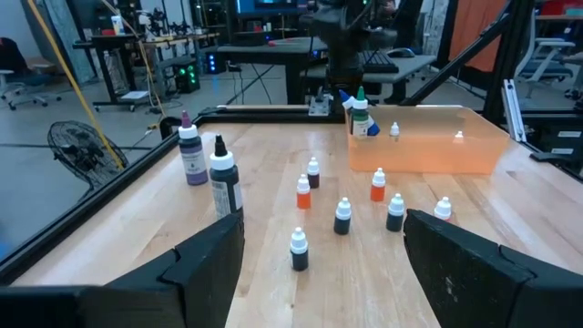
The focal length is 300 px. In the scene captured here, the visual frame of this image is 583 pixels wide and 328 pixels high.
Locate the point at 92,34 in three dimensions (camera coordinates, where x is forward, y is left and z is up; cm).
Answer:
(358.8, 248.1, 163.6)

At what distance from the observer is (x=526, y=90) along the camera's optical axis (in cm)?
324.8

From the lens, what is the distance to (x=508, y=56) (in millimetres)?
636

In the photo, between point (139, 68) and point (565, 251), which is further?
point (139, 68)

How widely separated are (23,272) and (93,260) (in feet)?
0.230

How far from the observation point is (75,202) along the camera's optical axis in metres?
1.901

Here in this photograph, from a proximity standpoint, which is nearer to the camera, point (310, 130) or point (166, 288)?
point (166, 288)

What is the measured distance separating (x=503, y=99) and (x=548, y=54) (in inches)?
121.03

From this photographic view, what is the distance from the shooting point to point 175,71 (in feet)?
13.765

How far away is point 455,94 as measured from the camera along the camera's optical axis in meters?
3.289

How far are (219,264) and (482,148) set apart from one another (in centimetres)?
49.2

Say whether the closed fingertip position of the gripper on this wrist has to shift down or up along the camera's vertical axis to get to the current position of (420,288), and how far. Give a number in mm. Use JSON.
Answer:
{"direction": "down", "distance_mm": 100}

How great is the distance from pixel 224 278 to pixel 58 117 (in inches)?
175.56

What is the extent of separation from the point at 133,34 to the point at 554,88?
191.62 inches

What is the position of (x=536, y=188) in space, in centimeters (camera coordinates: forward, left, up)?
(44.0, -36.5, -3.2)

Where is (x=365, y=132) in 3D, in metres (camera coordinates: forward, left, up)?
(0.479, -0.116, 0.056)

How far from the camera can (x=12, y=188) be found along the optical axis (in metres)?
2.091

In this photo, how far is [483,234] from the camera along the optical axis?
0.353m

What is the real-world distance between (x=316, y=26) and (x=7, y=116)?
4.798m

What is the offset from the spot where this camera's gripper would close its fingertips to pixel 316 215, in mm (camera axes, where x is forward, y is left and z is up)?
(294, -21, -47)

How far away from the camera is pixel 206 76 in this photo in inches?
193.71

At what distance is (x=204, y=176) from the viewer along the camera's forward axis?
19.29 inches

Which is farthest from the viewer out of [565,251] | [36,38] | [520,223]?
[36,38]

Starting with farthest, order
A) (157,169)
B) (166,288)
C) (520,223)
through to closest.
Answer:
(157,169) > (520,223) > (166,288)

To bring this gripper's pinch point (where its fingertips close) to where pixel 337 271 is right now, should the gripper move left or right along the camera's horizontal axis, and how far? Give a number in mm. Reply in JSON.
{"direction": "right", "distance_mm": 36}

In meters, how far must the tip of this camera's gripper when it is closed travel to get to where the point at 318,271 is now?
0.224

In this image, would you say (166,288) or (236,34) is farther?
(236,34)
